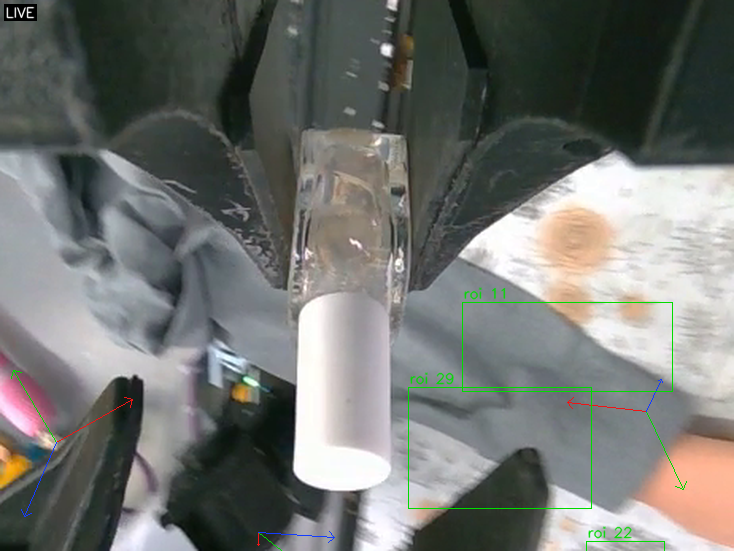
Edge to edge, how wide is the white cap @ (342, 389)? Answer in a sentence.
My estimate is 0.015 metres.

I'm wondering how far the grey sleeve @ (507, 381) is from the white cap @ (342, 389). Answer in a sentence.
My estimate is 0.341 metres.

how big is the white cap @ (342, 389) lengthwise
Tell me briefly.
Approximately 0.032 metres.

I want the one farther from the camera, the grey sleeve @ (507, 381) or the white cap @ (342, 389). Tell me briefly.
The grey sleeve, I'd say.

